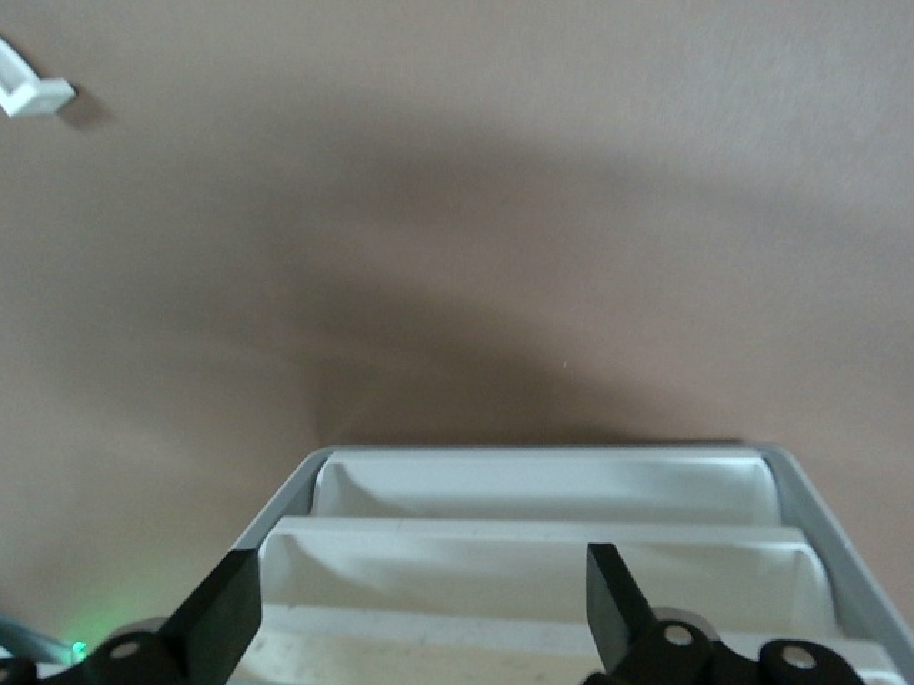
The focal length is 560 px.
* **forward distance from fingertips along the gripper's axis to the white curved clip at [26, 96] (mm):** 133
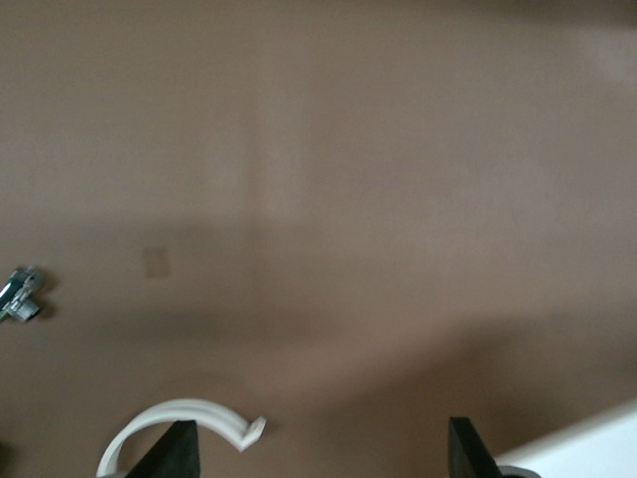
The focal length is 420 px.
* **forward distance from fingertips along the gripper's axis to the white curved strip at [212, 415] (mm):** 249
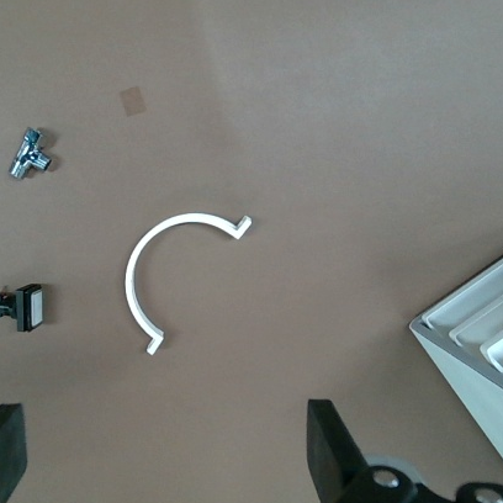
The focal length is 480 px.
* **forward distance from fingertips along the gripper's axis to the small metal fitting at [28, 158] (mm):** 383
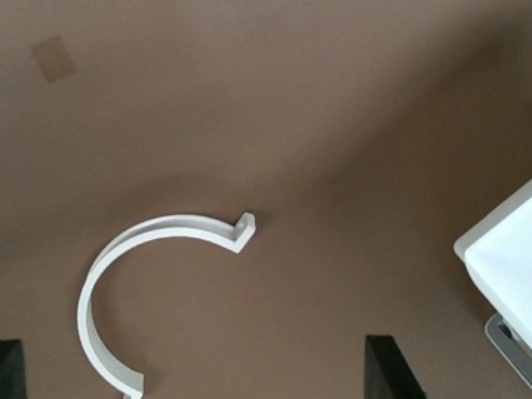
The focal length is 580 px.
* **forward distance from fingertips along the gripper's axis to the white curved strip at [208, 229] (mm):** 284
